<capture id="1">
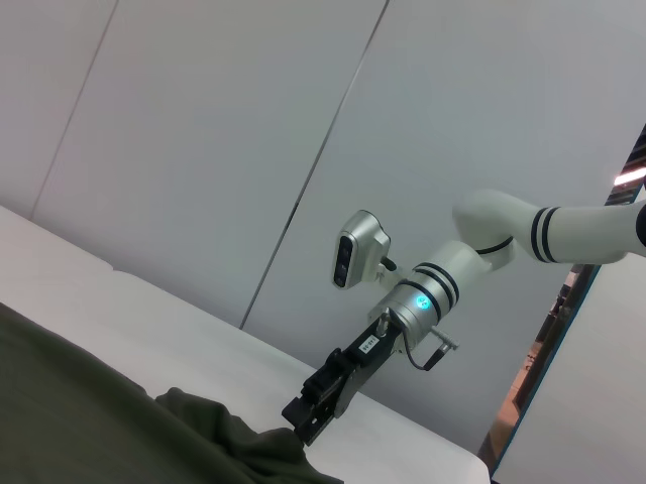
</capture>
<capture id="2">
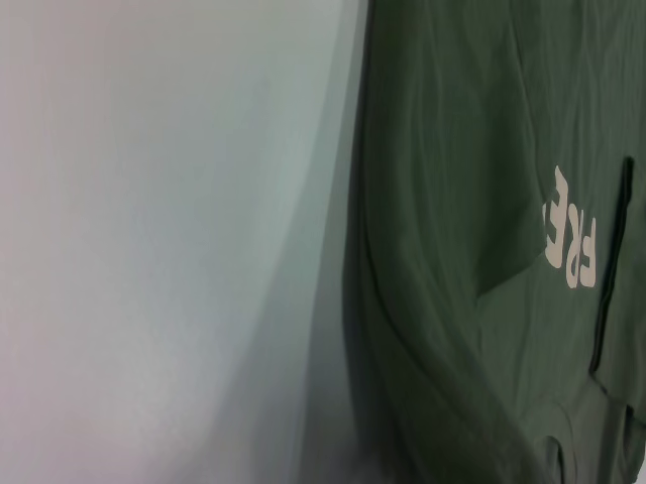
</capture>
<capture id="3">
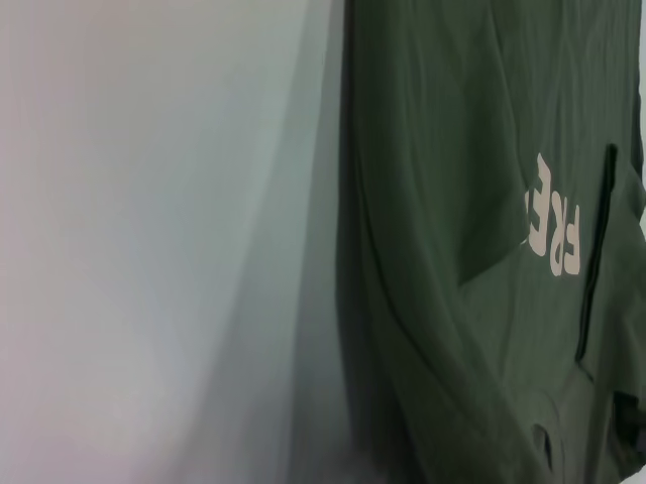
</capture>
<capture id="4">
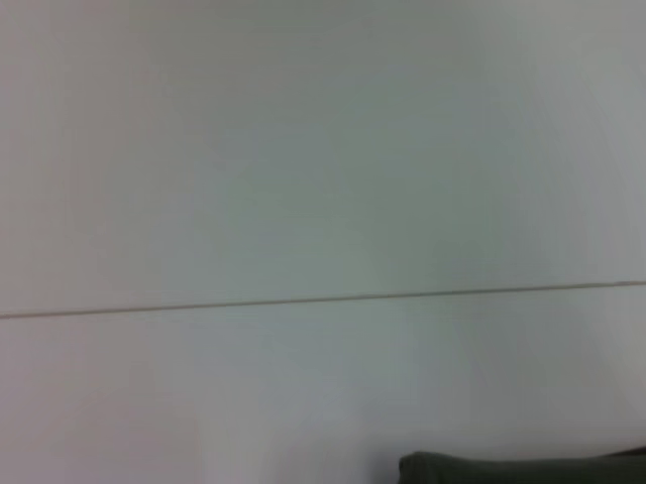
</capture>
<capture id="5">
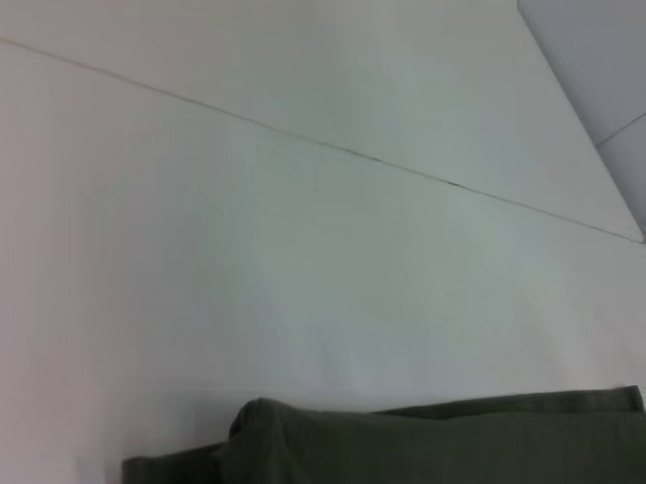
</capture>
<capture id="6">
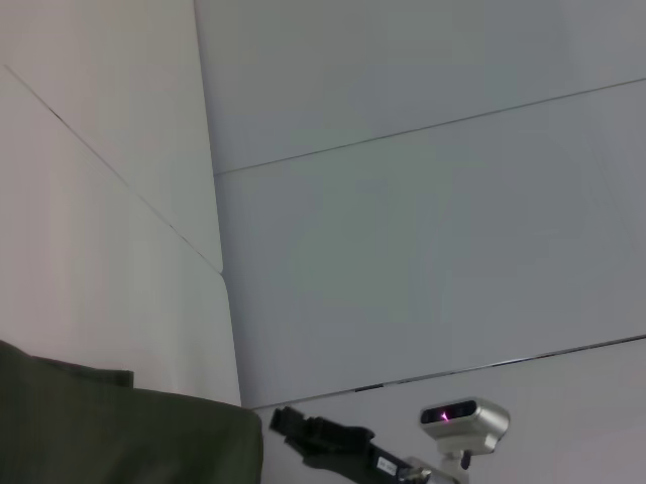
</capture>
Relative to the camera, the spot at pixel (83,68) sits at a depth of 22.0 inches.
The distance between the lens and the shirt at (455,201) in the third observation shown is 9.3 inches.
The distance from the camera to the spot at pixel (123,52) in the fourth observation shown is 17.8 inches.
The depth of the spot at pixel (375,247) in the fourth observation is 14.7 inches.
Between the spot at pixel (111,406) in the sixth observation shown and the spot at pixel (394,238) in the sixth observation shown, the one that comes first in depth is the spot at pixel (111,406) in the sixth observation shown.
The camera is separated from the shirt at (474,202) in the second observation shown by 9.3 inches.
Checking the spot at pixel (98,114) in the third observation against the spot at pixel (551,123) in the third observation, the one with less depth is the spot at pixel (98,114) in the third observation.
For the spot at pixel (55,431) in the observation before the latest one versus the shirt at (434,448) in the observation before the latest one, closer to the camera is the spot at pixel (55,431) in the observation before the latest one.
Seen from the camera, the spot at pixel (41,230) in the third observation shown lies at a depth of 4.1 inches.
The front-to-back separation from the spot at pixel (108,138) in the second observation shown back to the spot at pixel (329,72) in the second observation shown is 2.2 inches.
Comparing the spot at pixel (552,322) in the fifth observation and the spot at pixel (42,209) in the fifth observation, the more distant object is the spot at pixel (552,322) in the fifth observation.
